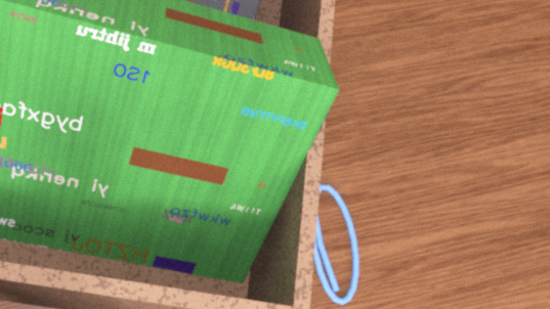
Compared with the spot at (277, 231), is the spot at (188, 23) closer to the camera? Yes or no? yes
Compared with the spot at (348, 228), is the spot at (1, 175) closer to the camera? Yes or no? yes
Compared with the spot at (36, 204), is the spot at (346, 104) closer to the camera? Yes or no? no
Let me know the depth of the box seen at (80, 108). about 0.299 m
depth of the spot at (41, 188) about 0.328 m
